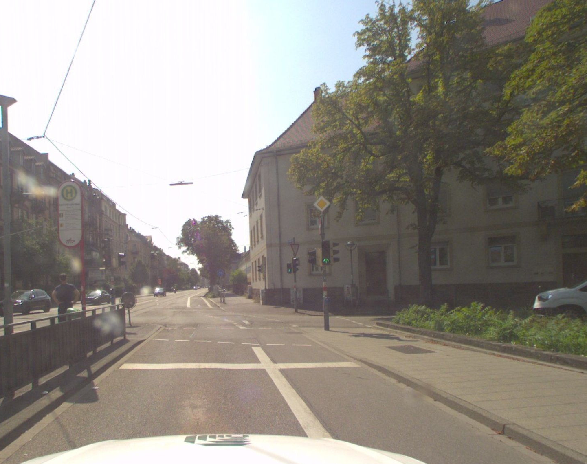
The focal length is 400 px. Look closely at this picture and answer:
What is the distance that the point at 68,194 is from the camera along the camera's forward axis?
24.9 ft

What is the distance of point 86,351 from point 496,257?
22621 millimetres

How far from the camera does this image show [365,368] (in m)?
7.50

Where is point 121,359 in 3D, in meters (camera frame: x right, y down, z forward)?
(-3.60, 2.63, 7.53)

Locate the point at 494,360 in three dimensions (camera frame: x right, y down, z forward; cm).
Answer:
(346, 229, 765)

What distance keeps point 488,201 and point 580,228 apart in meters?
4.01

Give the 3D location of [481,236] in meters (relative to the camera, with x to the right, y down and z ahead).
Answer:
(9.78, 0.42, 24.09)

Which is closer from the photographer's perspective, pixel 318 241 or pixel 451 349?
pixel 451 349

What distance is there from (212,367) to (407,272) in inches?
783

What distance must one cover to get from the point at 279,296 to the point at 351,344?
16.7 meters

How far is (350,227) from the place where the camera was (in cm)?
2648

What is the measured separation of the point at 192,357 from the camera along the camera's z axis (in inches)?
316

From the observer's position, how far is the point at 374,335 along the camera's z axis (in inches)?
476

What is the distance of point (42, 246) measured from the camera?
3587 cm

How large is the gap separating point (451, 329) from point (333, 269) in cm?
1590

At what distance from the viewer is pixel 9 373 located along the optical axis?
13.6 ft

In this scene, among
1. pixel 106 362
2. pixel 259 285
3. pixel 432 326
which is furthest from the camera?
pixel 259 285

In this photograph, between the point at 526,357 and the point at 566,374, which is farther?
the point at 526,357

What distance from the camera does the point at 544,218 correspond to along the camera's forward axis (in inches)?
902

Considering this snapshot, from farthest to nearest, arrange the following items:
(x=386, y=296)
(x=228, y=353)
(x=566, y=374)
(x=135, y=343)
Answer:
(x=386, y=296) > (x=135, y=343) > (x=228, y=353) > (x=566, y=374)

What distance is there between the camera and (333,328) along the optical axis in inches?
558

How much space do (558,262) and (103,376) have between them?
22834 mm

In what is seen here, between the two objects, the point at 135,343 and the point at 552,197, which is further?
the point at 552,197
